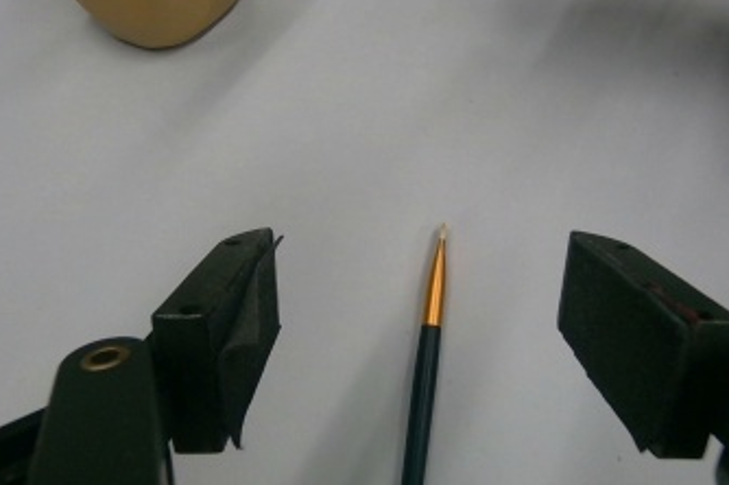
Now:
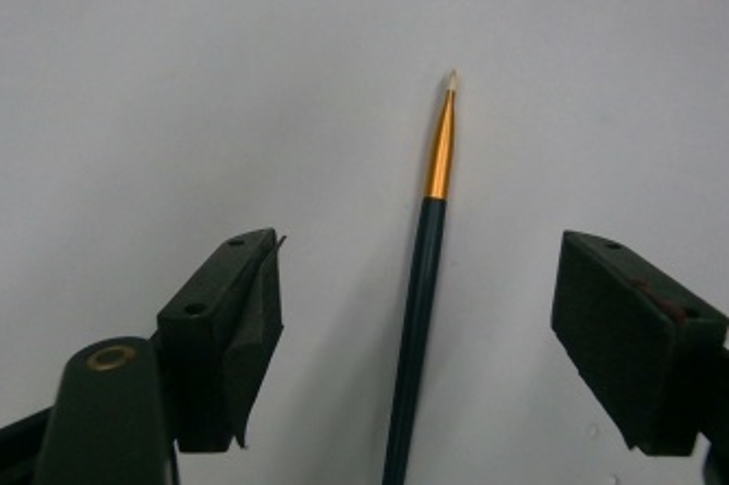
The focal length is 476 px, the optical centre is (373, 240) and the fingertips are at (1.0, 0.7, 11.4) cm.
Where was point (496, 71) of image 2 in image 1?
[478, 224]
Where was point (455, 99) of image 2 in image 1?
[445, 246]
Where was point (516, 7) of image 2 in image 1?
[492, 176]
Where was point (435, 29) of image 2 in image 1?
[428, 192]
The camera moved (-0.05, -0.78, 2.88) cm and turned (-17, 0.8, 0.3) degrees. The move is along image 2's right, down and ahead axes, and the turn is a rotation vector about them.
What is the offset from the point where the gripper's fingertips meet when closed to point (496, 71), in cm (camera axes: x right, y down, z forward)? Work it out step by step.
Match in image 1: (478, 224)
Lens distortion: small
Without the rotation = (478, 224) rotated by (17, -0.8, -0.3) degrees = (476, 76)
Parallax in x = 476 - 496 = -20 px
Pixels from centre = 476 - 373 = 103 px
Depth = (focal length * move right - pixels from centre * move ahead) / parallax = (476 * (-0.05) - 103 * 2.88) / (-20) = (-23.8 - 296.64) / (-20) = -320.44 / (-20) = 16.0 cm
Right of the camera = (x - centre x) * depth / focal length = (496 - 373) * 16.0 / 476 = 4.1 cm
Down from the camera = (y - centre y) * depth / focal length = (71 - 240) * 16.0 / 476 = -5.7 cm
Offset = (right, down, depth) - fingertips = (4.1, -5.7, 16.0) - (1.0, 0.7, 11.4) = (3.1, -6.4, 4.6) cm
Would the fingertips close on that exact spot? no
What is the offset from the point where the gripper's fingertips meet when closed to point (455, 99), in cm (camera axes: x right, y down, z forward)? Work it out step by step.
Match in image 1: (445, 246)
Lens distortion: small
Without the rotation = (445, 246) rotated by (17, -0.8, -0.3) degrees = (441, 101)
Parallax in x = 441 - 455 = -14 px
Pixels from centre = 441 - 373 = 68 px
Depth = (focal length * move right - pixels from centre * move ahead) / parallax = (476 * (-0.05) - 68 * 2.88) / (-14) = (-23.8 - 195.84) / (-14) = -219.64 / (-14) = 15.7 cm
Right of the camera = (x - centre x) * depth / focal length = (455 - 373) * 15.7 / 476 = 2.7 cm
Down from the camera = (y - centre y) * depth / focal length = (99 - 240) * 15.7 / 476 = -4.7 cm
Offset = (right, down, depth) - fingertips = (2.7, -4.7, 15.7) - (1.0, 0.7, 11.4) = (1.7, -5.4, 4.3) cm
Would the fingertips close on that exact spot? no
